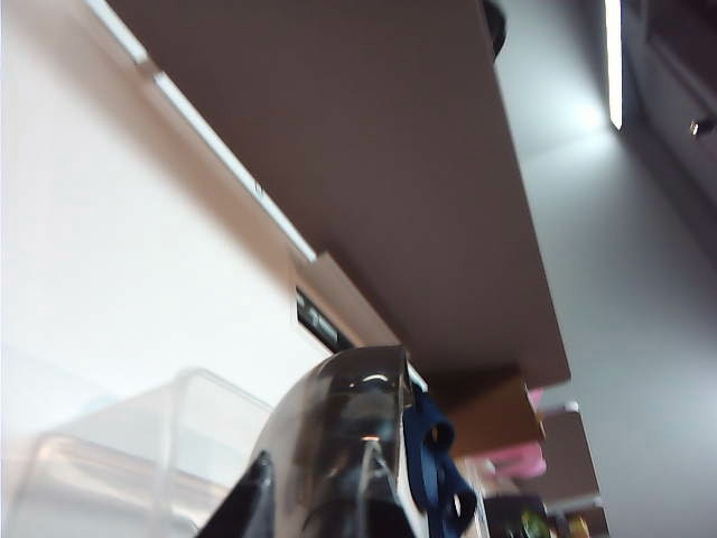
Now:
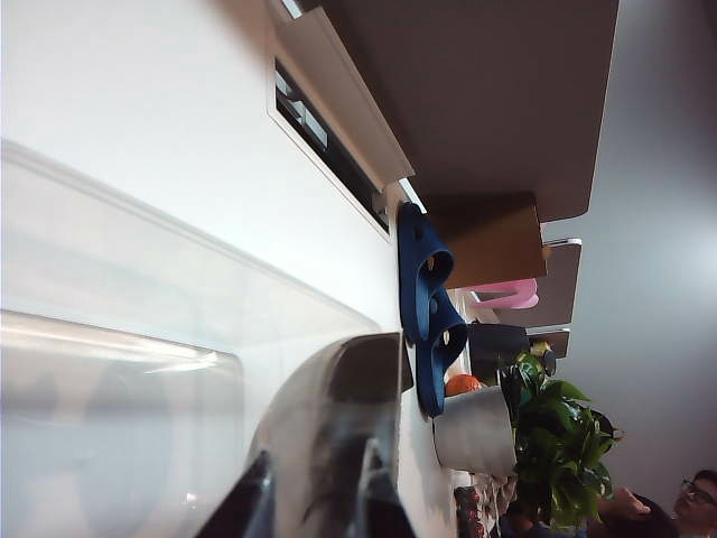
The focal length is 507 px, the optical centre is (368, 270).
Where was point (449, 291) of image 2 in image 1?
[457, 461]
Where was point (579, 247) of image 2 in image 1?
[578, 414]
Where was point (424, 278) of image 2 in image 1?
[429, 449]
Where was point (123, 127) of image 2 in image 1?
[207, 347]
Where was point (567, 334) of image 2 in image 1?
[601, 511]
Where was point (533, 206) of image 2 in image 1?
[522, 377]
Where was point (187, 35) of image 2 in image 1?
[242, 285]
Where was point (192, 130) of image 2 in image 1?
[244, 344]
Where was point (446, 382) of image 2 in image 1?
out of view
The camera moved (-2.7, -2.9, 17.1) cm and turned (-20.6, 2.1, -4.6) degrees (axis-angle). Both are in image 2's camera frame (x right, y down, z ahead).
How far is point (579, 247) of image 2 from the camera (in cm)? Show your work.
In image 1: (578, 414)
Lens distortion: small
Without the rotation = (578, 414) rotated by (20.6, -2.1, 4.6) degrees = (544, 242)
Parallax in x = 544 - 579 = -35 px
Pixels from centre = 544 - 368 = 176 px
Depth = (focal length × move right - pixels from centre × move ahead) / parallax = (507 × (-2.7) - 176 × 17.1) / (-35) = (-1368.9 - 3009.6) / (-35) = -4378.5 / (-35) = 125.1 cm
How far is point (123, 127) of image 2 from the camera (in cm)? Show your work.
In image 1: (207, 347)
Lens distortion: small
Without the rotation = (207, 347) rotated by (20.6, -2.1, 4.6) degrees = (185, 148)
Parallax in x = 185 - 123 = 62 px
Pixels from centre = 185 - 368 = -183 px
Depth = (focal length × move right - pixels from centre × move ahead) / parallax = (507 × (-2.7) - (-183) × 17.1) / 62 = (-1368.9 - (-3129.3)) / 62 = 1760.4 / 62 = 28.4 cm
